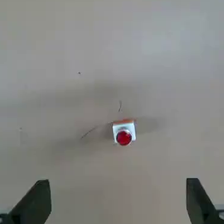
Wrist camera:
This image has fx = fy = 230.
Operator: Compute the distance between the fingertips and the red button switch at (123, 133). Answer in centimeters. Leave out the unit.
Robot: 21.9
